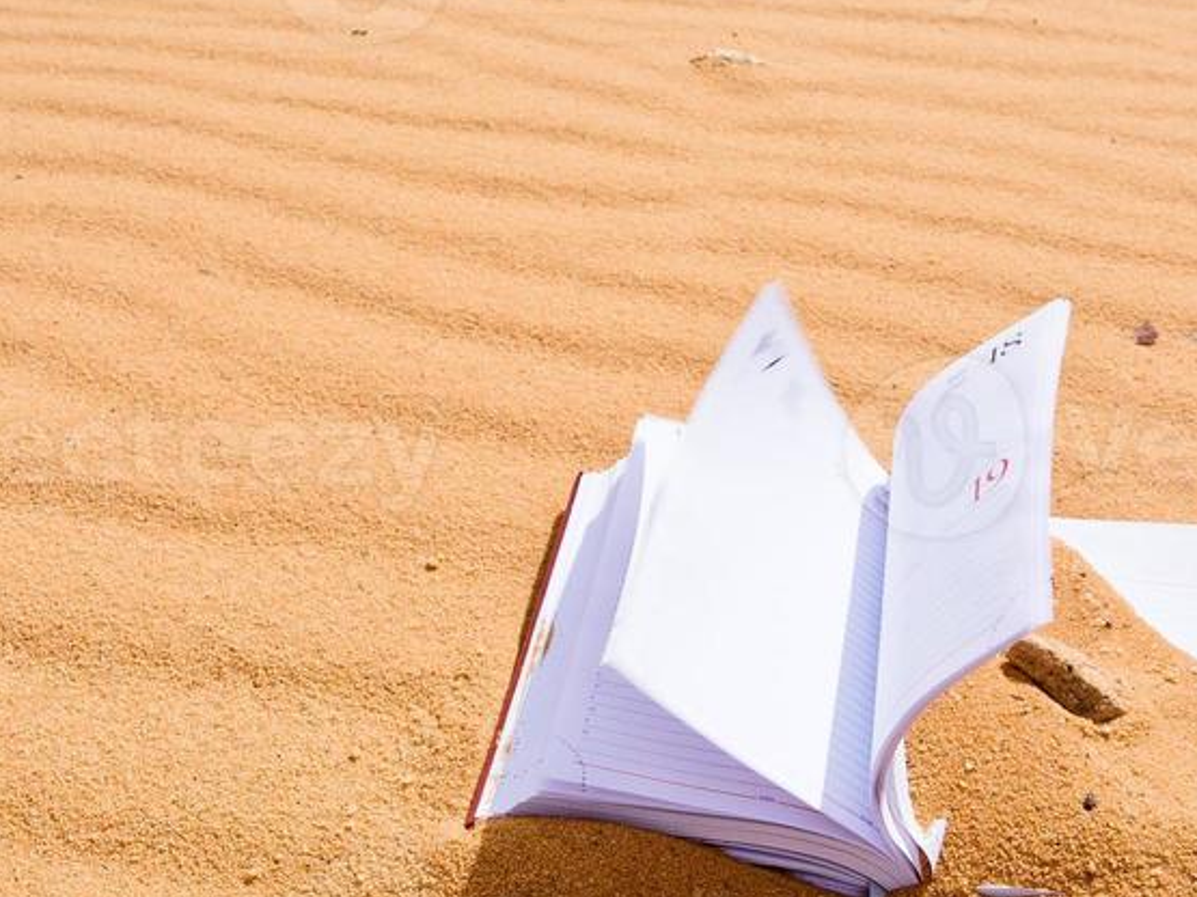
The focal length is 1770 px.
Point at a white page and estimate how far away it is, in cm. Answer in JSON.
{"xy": [753, 559], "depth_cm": 63.3}
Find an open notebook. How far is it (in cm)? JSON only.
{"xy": [857, 622], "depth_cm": 63.7}
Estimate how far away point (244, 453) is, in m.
0.87
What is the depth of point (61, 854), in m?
0.66
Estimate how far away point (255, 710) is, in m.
0.72
